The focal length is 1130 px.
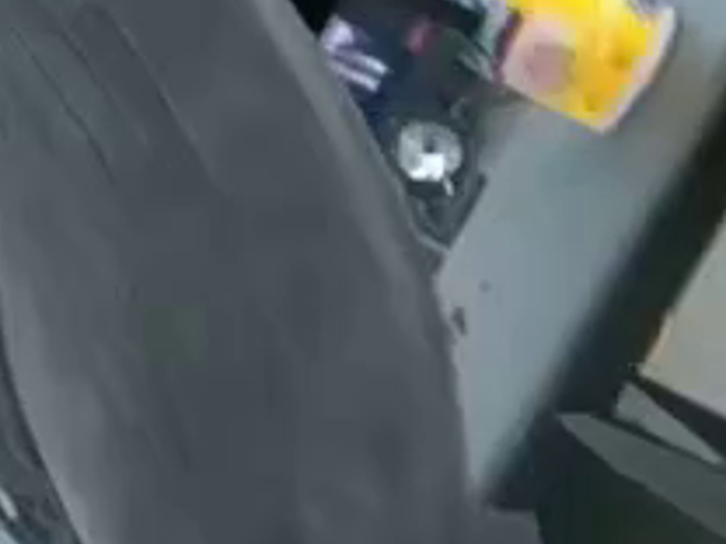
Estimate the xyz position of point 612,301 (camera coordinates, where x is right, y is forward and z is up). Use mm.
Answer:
(162, 814, -20)

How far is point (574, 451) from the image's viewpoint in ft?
0.34

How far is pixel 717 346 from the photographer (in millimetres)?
3010

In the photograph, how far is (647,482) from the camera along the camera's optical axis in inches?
3.73

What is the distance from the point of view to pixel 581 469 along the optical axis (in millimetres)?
103

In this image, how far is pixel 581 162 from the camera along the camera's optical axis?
38.77 inches

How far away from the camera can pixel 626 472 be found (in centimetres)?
9.7

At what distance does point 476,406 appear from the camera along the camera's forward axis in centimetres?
93.1

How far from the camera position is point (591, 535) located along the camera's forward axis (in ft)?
0.33

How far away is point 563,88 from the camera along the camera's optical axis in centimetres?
91.9
